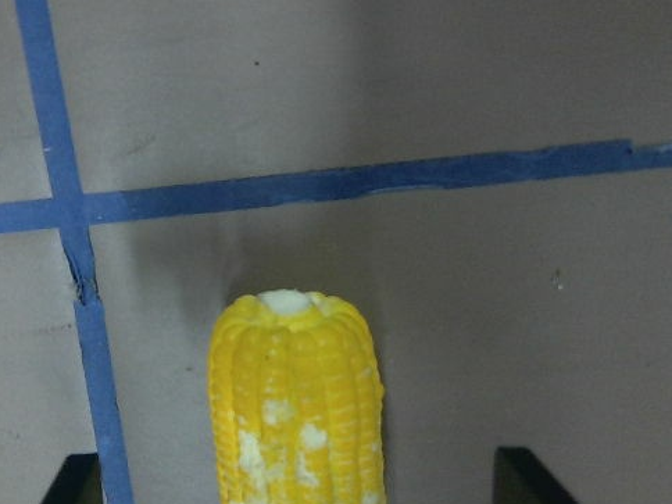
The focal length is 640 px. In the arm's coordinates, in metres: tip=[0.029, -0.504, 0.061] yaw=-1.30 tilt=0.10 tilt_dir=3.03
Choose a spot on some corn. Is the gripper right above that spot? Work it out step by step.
Corn: pixel (296, 392)
Where the gripper would land: (291, 444)
Gap right in the image: about 0.002 m
Gap up in the image: about 0.014 m
Image right, in the arm's axes = (cos(yaw), sin(yaw)) = (cos(-1.30), sin(-1.30)) = (0.267, -0.964)
Image up, in the arm's axes = (-sin(yaw), cos(yaw)) = (0.964, 0.267)
Move = gap right * image right + gap up * image up = 0.002 * (0.267, -0.964) + 0.014 * (0.964, 0.267) = (0.014, 0.002) m
Target = tip + move = (0.029, -0.504) + (0.014, 0.002) = (0.043, -0.502) m
Distance to move = sqrt(0.014^2 + 0.002^2) = 0.014 m
Lined up (within 0.02 m)? 0.014 < 0.02, so yes
